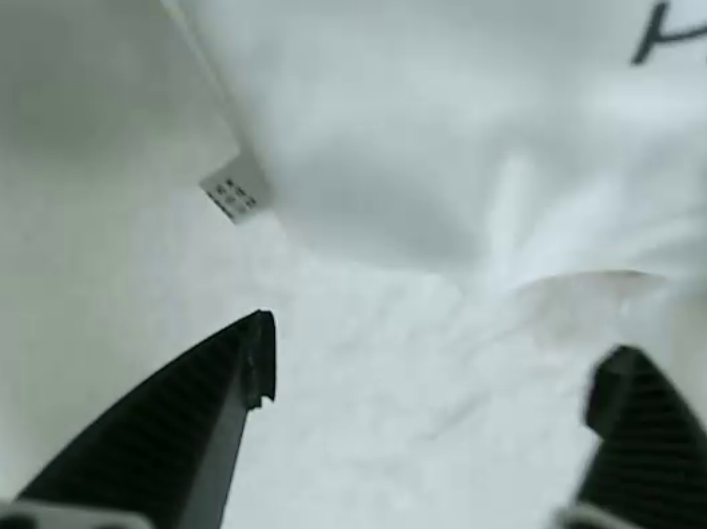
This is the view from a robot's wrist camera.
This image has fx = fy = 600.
1. Do you know how wide the small tag is, in mm?
15
2. What distance is the small tag from the camera at, in mm?
164
